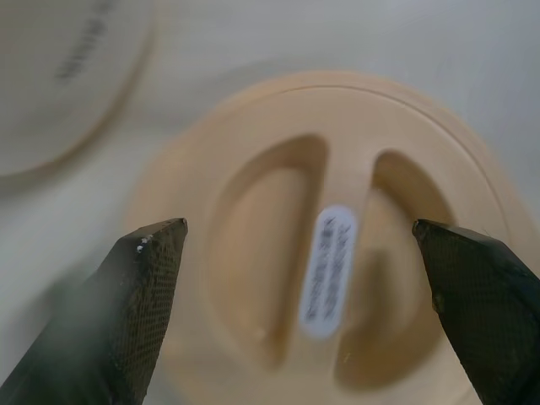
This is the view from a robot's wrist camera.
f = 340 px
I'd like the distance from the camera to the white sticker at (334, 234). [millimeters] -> 96mm.
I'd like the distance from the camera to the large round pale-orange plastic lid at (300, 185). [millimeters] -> 112mm.
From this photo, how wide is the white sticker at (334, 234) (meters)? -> It measures about 0.012m.
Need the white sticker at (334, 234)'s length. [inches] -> 1.5in.
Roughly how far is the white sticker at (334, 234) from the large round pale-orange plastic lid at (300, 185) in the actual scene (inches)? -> That's roughly 0.9in.
